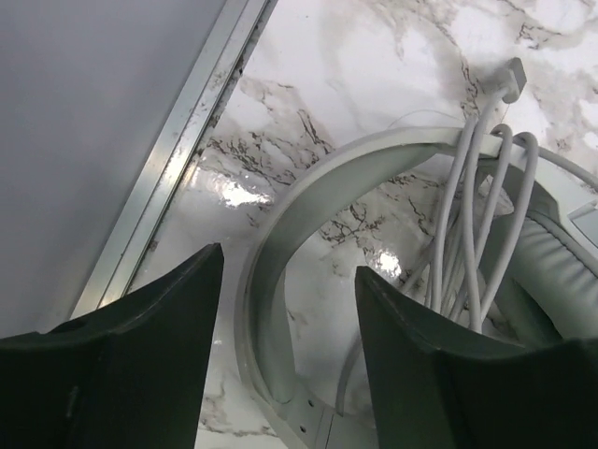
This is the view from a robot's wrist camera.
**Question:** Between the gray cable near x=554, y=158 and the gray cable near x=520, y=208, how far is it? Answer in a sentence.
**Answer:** The 3D distance between the gray cable near x=520, y=208 and the gray cable near x=554, y=158 comes to 1.4 in.

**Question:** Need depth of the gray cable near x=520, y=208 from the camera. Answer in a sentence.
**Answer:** The gray cable near x=520, y=208 appears at a camera distance of 5.6 in.

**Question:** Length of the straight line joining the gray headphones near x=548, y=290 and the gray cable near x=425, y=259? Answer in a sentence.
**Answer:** A string stretched from the gray headphones near x=548, y=290 to the gray cable near x=425, y=259 would measure 2.9 in.

